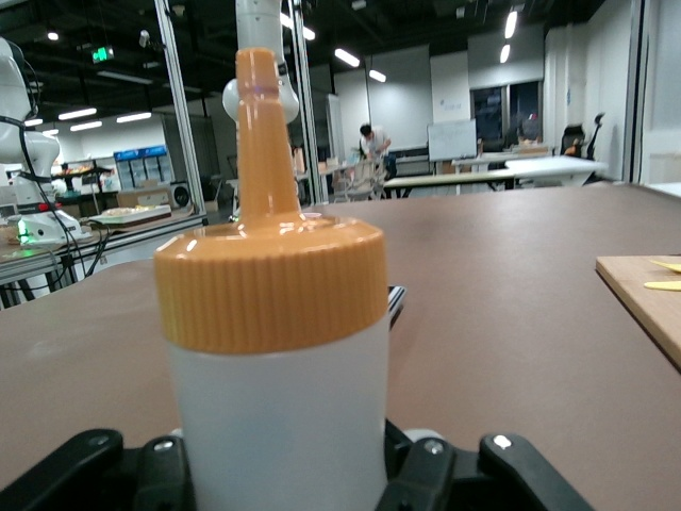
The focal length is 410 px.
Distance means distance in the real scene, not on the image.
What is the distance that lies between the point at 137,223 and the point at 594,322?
1860 millimetres

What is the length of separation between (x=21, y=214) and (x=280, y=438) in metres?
1.737

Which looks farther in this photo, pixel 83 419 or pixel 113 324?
pixel 113 324

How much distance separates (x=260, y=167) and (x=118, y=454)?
7.8cm

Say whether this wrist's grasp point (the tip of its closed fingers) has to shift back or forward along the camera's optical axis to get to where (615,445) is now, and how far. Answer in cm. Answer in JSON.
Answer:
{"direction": "forward", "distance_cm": 8.4}

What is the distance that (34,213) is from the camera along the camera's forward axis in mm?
1419

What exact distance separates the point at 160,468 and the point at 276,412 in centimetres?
4.7

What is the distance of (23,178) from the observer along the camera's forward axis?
4.529 feet

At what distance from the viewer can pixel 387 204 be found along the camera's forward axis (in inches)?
60.08

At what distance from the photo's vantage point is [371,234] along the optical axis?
90mm

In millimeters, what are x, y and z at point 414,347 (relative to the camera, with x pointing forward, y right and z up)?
(397, 69, -87)

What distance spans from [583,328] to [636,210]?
0.735 meters

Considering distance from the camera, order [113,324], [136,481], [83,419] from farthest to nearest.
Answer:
[113,324], [83,419], [136,481]

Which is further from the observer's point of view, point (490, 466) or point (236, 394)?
point (490, 466)

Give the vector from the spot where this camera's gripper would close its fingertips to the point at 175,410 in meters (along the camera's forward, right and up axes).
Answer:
(0.170, -0.126, -0.065)

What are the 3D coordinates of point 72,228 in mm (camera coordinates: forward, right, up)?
(1454, -962, 103)

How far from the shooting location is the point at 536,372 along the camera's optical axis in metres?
0.334

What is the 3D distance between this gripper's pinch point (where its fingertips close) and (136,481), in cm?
7.7

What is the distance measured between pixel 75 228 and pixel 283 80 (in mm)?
982

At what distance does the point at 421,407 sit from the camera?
1.000 ft

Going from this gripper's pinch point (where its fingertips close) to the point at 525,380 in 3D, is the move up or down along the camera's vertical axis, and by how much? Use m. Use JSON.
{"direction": "down", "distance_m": 0.038}

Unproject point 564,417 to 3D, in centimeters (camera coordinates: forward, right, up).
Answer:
(27.5, 14.9, -10.8)

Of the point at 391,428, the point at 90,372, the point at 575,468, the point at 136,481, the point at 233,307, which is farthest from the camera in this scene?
the point at 90,372

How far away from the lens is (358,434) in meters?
0.090

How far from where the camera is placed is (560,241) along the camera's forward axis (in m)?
0.745

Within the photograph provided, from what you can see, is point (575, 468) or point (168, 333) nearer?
point (168, 333)

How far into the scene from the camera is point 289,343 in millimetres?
76
